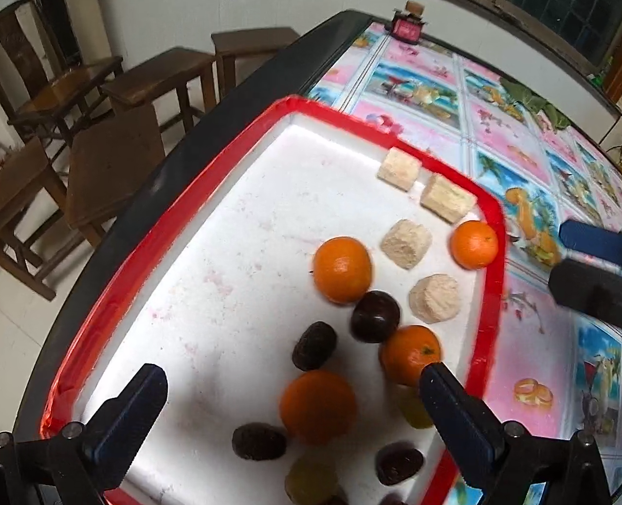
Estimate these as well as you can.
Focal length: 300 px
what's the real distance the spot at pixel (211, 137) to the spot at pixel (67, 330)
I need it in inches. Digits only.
7.7
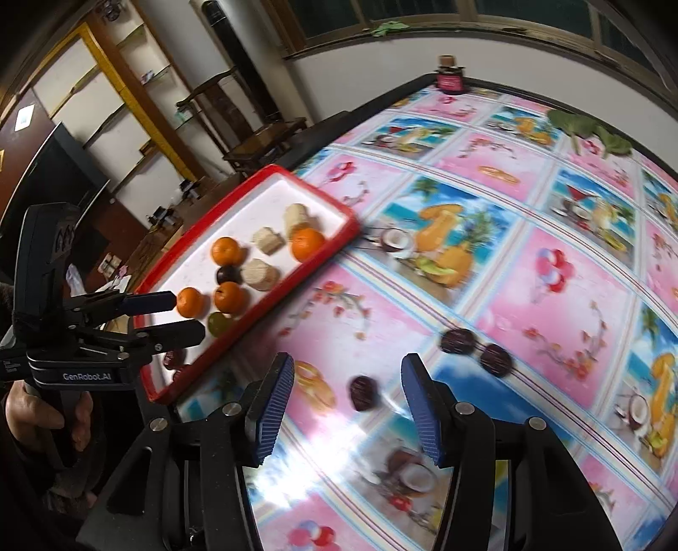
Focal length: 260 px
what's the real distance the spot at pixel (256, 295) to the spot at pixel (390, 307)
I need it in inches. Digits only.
5.5
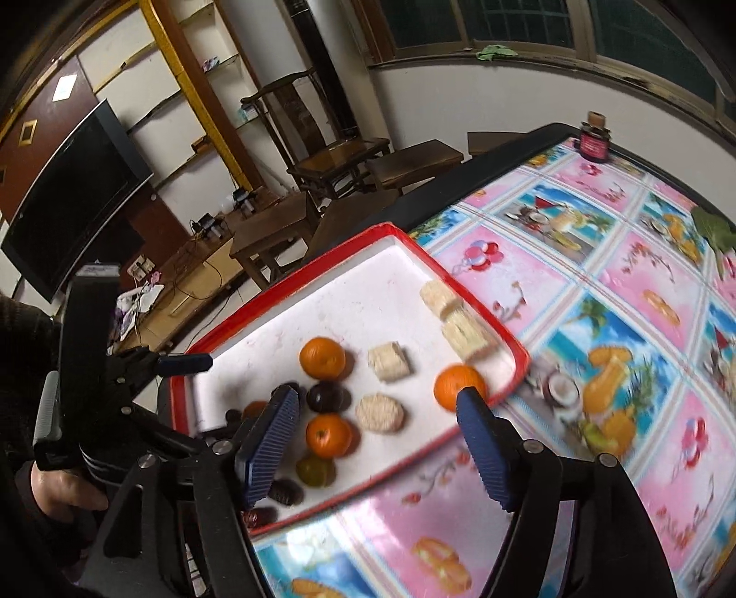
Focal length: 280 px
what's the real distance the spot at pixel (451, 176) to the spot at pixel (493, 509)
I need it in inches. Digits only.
16.3
